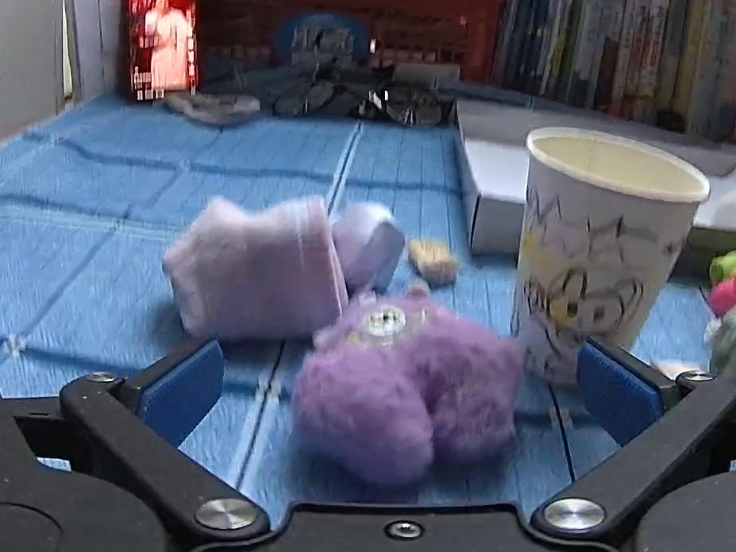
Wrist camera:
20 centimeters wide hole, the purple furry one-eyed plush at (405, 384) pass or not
yes
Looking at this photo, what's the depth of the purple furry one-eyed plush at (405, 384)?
17.7 centimeters
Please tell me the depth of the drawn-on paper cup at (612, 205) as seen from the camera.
19.3 centimeters
